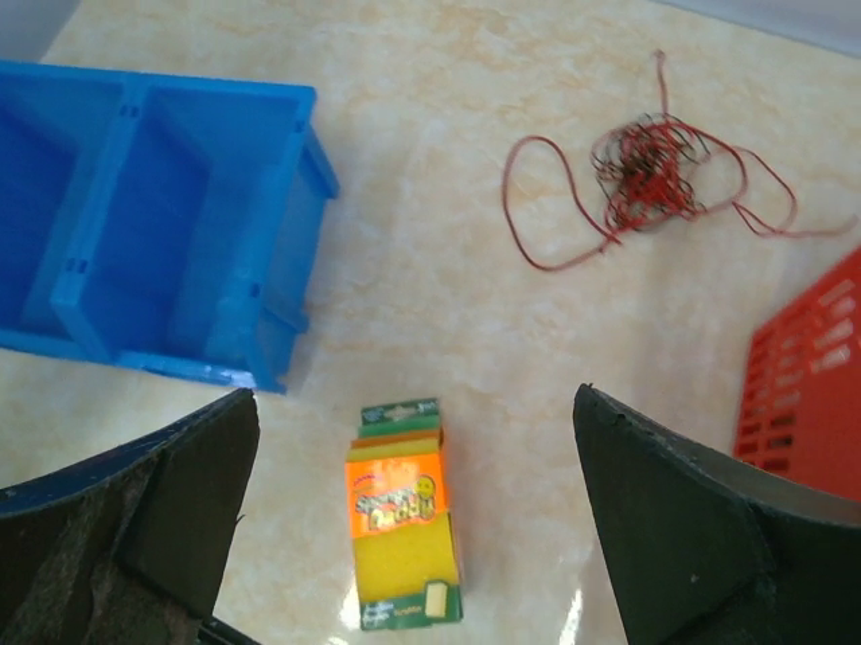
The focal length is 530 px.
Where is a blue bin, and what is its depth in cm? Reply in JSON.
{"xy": [178, 276], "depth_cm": 49.8}
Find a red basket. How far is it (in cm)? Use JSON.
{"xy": [799, 417], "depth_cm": 32.2}
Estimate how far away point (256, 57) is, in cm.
56.3
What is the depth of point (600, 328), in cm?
46.0
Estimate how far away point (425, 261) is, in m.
0.490
